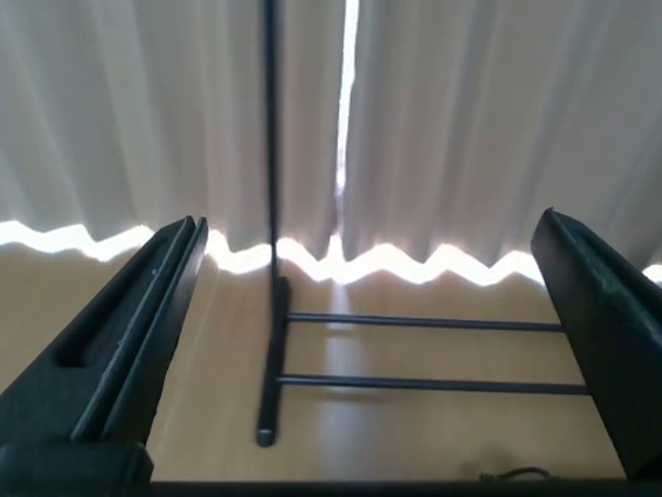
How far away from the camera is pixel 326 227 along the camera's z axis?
3.655ft

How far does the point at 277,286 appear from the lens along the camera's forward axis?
1013mm

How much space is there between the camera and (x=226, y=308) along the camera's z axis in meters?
1.014

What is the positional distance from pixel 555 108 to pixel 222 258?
0.830m

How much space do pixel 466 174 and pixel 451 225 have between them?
0.455ft

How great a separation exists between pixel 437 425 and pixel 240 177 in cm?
67.3

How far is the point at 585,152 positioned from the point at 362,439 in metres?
0.769

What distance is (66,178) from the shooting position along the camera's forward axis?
105.1cm

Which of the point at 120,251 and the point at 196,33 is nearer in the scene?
the point at 196,33

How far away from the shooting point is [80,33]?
87.4 cm

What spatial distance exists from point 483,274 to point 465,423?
432mm

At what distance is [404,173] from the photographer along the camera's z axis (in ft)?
3.360

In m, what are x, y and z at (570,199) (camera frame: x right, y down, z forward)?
(0.563, -0.115, 1.045)

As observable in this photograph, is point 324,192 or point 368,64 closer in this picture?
point 368,64

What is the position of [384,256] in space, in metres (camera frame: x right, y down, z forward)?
(0.134, 0.019, 1.135)

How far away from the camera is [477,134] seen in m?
0.964

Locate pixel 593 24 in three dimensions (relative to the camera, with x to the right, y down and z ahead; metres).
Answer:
(0.489, -0.418, 0.824)

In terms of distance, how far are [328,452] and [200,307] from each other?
0.436 metres

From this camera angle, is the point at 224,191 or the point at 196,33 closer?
the point at 196,33

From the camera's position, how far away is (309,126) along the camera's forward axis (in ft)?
3.190

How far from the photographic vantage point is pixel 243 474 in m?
0.750
